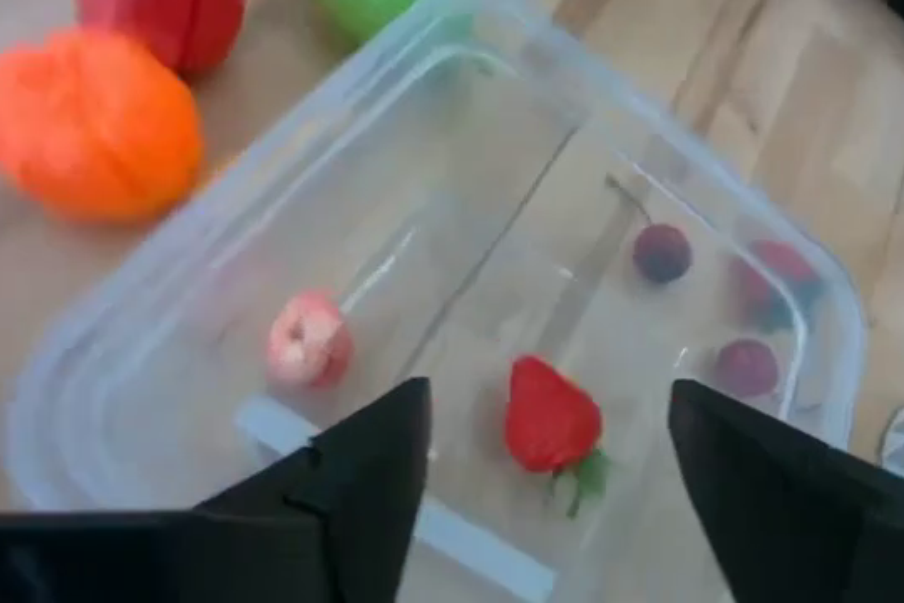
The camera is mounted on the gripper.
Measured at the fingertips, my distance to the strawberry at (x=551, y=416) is 60 millimeters.
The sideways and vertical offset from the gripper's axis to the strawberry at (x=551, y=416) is 5 millimeters to the right and 34 millimeters down.
